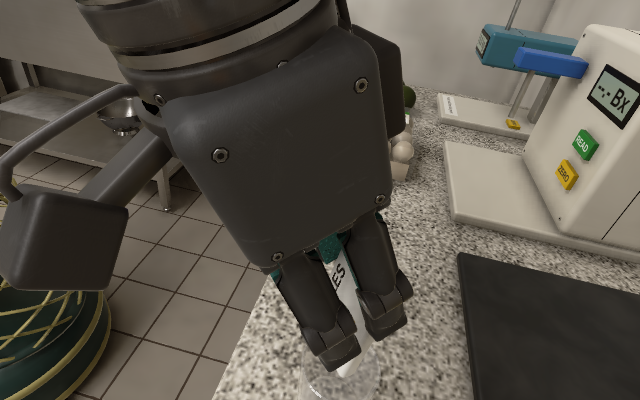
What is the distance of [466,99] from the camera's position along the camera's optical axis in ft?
3.237

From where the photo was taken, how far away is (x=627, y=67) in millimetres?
467

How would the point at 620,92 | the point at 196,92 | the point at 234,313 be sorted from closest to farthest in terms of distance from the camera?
the point at 196,92 → the point at 620,92 → the point at 234,313

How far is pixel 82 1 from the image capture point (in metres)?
0.079

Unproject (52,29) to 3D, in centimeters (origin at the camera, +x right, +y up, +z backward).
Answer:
(-94.0, 59.9, -127.9)

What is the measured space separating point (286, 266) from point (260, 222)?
1.24 inches

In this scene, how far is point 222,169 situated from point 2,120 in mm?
2321

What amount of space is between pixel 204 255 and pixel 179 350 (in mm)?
424

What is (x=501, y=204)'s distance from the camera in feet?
1.916

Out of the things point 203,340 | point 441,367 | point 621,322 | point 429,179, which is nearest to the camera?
point 441,367

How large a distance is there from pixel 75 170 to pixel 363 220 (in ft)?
7.069

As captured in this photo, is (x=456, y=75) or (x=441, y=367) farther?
(x=456, y=75)

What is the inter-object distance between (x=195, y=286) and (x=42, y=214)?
1396 millimetres

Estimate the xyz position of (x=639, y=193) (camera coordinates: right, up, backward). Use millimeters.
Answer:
(417, 8, -475)

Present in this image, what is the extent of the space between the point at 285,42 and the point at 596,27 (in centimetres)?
69.7

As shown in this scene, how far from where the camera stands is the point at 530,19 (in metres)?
1.474

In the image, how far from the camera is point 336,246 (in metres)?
0.235

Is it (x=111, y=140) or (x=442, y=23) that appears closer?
(x=442, y=23)

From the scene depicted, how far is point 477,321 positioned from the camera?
0.397 m

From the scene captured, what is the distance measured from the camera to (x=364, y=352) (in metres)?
0.230

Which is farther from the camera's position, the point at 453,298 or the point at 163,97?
the point at 453,298

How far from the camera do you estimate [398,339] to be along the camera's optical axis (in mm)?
384

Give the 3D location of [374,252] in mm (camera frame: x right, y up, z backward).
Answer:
(21, -20, -142)
